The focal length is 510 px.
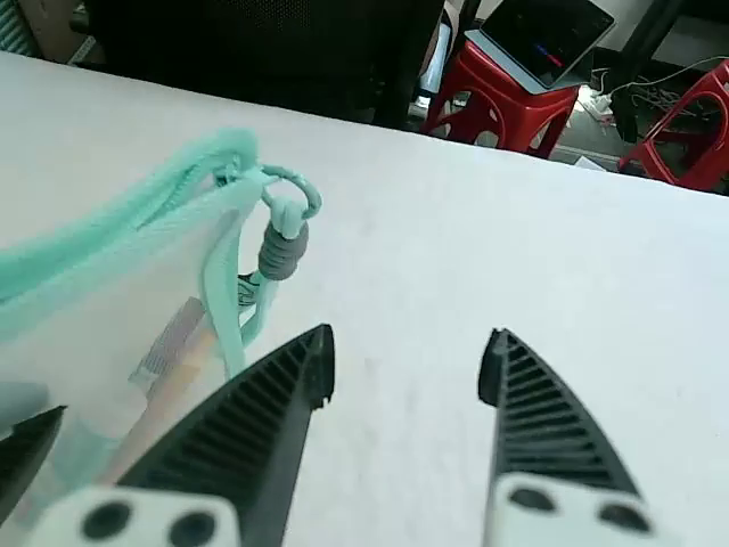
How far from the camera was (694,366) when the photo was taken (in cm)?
39.5

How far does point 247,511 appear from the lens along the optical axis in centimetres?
8.0

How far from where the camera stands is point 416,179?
446mm

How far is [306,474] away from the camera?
286 millimetres

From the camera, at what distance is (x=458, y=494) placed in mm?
294

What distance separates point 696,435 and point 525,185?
239 mm

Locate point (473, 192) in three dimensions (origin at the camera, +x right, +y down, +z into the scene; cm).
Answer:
(8.7, -7.2, 44.9)

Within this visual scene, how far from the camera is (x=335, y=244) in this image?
1.263 ft

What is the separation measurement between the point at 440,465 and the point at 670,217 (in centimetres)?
34.4

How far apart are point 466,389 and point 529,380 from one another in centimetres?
22.4

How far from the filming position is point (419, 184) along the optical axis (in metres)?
0.44

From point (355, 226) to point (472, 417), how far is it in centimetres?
16.7

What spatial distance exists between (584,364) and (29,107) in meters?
0.47

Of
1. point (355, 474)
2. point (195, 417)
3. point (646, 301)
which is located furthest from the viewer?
point (646, 301)

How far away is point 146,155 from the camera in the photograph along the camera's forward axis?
40.4cm

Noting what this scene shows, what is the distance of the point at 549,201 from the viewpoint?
463 millimetres

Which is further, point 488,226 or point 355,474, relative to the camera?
point 488,226

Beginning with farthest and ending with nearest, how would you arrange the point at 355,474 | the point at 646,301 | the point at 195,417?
the point at 646,301
the point at 355,474
the point at 195,417

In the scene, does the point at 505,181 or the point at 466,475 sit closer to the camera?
the point at 466,475

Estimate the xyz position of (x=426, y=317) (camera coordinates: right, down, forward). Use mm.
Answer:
(37, 31, 361)

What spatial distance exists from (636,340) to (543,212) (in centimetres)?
13.0

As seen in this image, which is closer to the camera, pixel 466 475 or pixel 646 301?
pixel 466 475

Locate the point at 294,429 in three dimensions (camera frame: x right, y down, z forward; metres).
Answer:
(-0.016, 0.031, 0.104)
